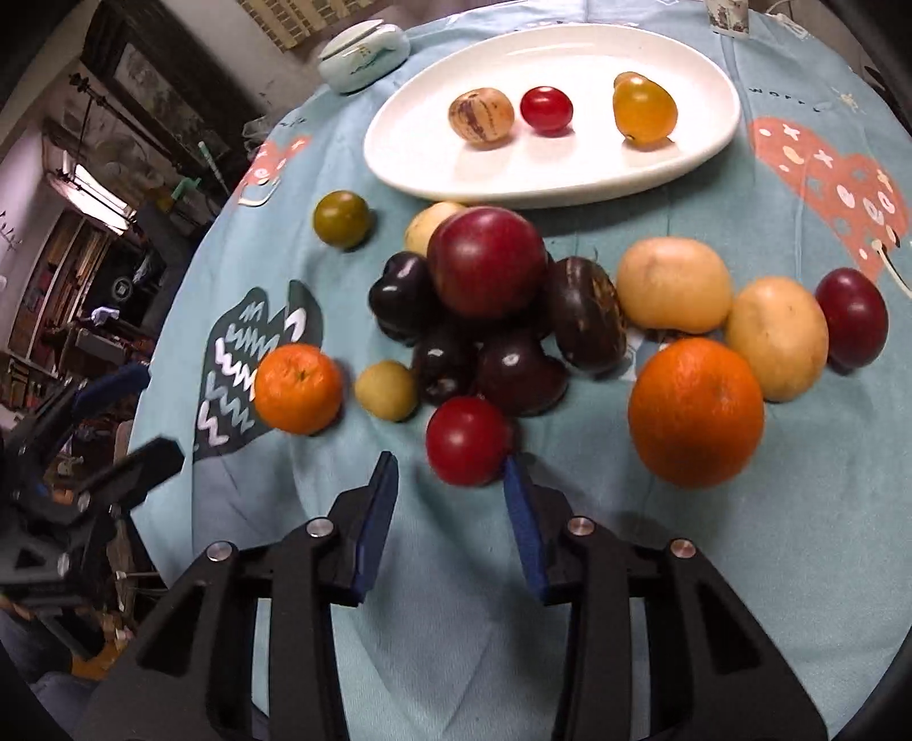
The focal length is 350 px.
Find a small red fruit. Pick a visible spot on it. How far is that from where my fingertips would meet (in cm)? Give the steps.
Where the fingertips would meet: pixel (454, 468), depth ≈ 12.9 cm
Small red fruit: pixel (468, 440), depth ≈ 11.1 cm
Forward = object depth - fingertip depth = 11.1 - 12.9 = -1.8 cm
Right of the fingertips ≈ 0.4 cm
Down from the fingertips ≈ -1.4 cm
Straight-line distance = sqrt(forward^2 + right^2 + down^2) = sqrt((-1.8)^2 + 0.4^2 + (-1.4)^2) = 2.3 cm
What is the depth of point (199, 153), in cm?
110.2
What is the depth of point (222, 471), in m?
0.19
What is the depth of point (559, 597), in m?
0.06
